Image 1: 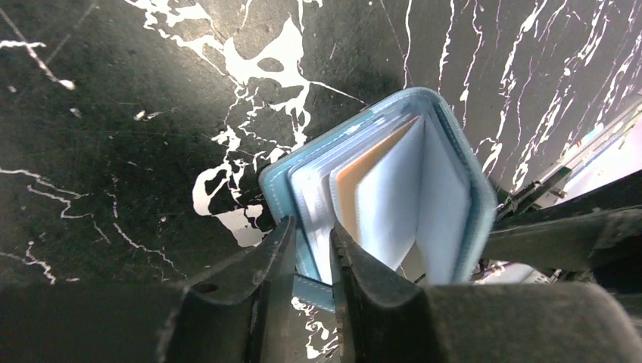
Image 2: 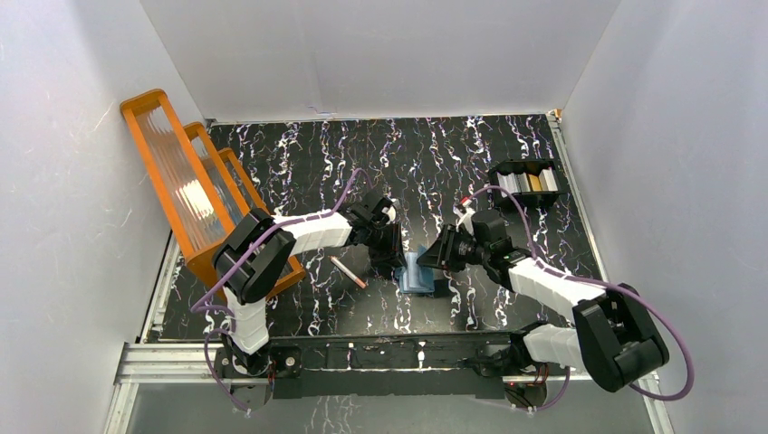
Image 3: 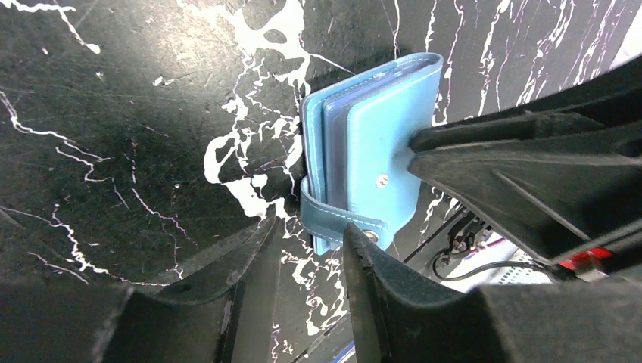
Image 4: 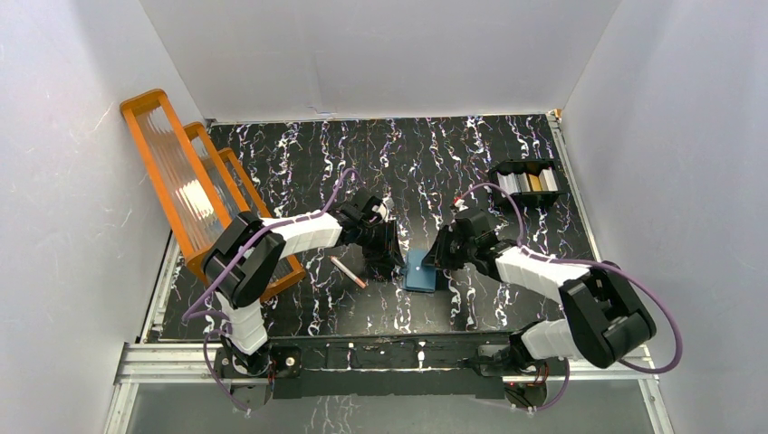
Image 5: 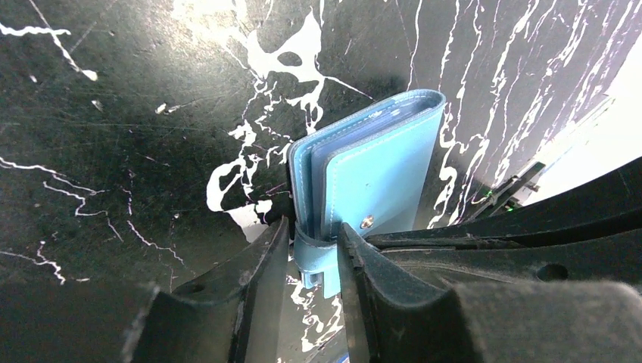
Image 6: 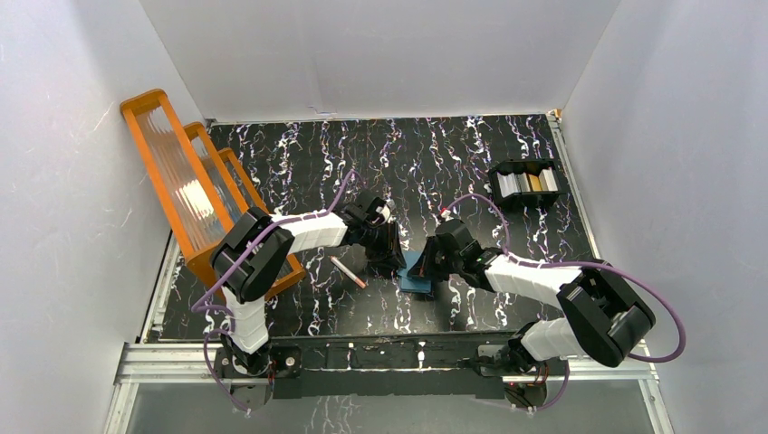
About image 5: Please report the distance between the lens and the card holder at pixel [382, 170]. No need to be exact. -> 6 in
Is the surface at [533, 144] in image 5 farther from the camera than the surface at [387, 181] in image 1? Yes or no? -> Yes
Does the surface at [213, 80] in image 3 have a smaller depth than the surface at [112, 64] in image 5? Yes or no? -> No
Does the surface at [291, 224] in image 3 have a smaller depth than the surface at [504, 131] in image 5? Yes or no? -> Yes
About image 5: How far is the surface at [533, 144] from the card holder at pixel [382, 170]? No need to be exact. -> 12 in
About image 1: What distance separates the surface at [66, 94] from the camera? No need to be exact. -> 3 in
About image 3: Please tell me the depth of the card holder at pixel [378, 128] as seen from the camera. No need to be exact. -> 6 in
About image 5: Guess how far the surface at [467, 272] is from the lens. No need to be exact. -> 5 in
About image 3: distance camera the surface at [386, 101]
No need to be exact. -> 6 in
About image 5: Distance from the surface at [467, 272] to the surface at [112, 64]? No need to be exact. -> 6 in
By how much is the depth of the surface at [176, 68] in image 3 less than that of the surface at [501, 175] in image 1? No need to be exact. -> 7 in
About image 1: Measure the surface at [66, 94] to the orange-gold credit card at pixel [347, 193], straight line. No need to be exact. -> 4 in
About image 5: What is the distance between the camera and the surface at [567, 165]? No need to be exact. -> 22 in
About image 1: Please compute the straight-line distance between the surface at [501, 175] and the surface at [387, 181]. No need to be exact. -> 7 in
